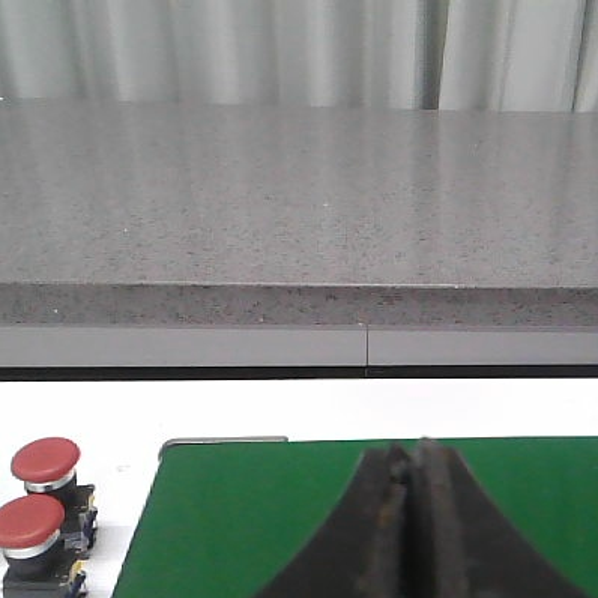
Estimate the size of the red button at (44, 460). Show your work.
Real span ≈ 3.7 cm
Edge pixels: (12, 460), (77, 460)
Span in pixels = 77 - 12 = 65 px
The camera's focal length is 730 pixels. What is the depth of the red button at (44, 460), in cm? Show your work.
Distance from the camera = focal length * real span / span in pixels = 730 * 3.7 / 65 = 41.6 cm
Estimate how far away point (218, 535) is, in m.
0.400
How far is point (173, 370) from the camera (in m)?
0.656
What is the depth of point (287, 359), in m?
0.657
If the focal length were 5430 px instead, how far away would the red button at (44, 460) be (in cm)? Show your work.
Distance from the camera = focal length * real span / span in pixels = 5430 * 3.7 / 65 = 309.1 cm
